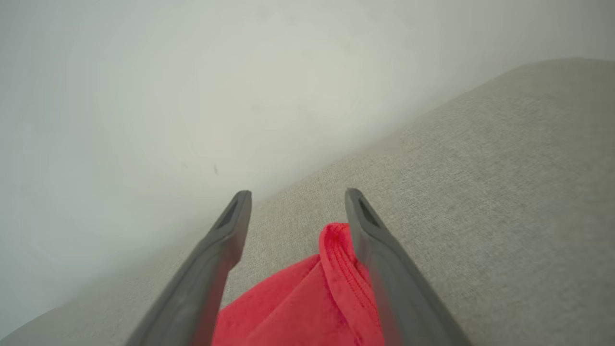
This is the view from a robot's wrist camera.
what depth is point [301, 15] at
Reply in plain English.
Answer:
Roughly 29.8 centimeters from the viewpoint.
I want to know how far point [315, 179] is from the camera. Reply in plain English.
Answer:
Roughly 26.9 centimeters from the viewpoint.
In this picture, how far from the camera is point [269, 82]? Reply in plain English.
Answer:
34.2 centimeters from the camera.
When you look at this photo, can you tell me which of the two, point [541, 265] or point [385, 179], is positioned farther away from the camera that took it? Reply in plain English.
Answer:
That would be point [385, 179].
